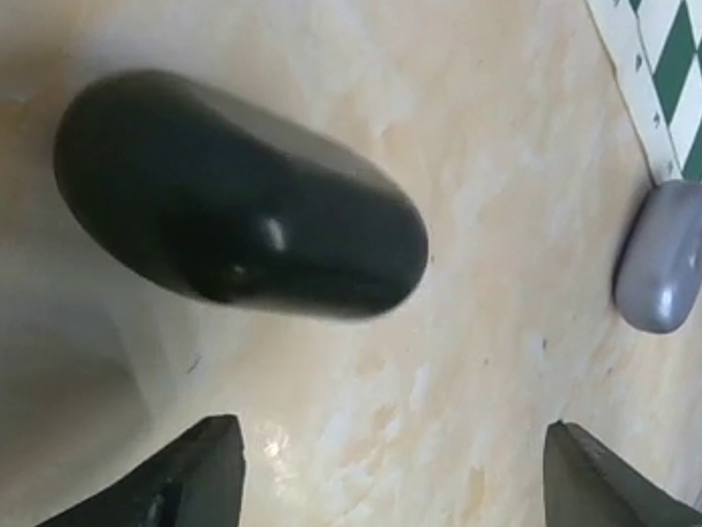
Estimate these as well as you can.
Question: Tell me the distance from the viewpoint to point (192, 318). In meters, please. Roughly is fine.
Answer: Roughly 0.16 meters.

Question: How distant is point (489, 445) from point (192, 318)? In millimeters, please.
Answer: Roughly 151 millimeters.

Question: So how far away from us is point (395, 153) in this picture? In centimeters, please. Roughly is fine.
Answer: Roughly 20 centimeters.

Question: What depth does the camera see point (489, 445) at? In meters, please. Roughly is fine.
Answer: Roughly 0.28 meters.

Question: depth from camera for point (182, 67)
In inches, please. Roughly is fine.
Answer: Roughly 6 inches.

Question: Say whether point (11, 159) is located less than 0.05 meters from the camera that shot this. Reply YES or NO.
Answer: NO.

